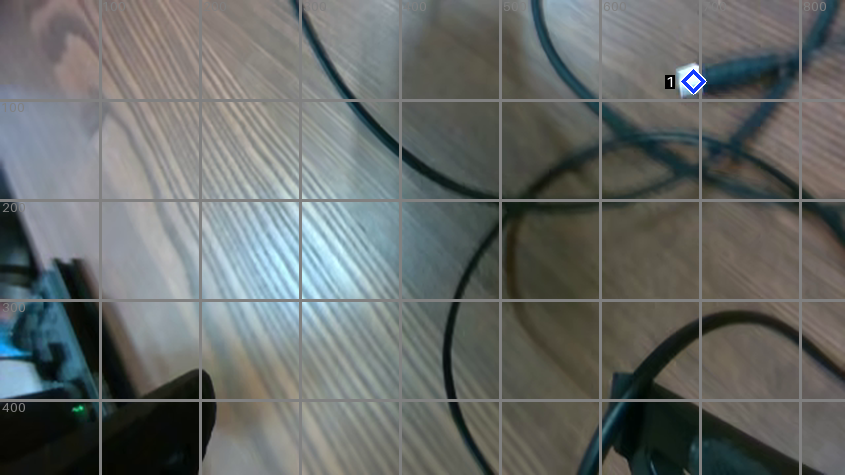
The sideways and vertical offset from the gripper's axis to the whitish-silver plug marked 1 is 4 in to the right and 2 in up.
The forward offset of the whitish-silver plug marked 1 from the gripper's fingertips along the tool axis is 4 in.
